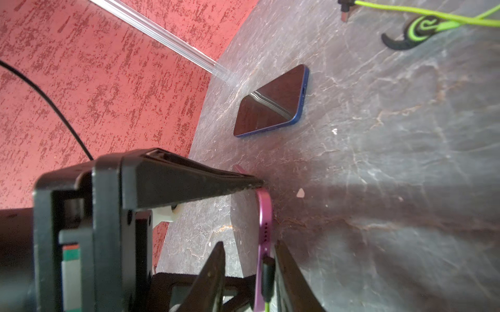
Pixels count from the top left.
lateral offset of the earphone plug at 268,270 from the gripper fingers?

1.2 centimeters right

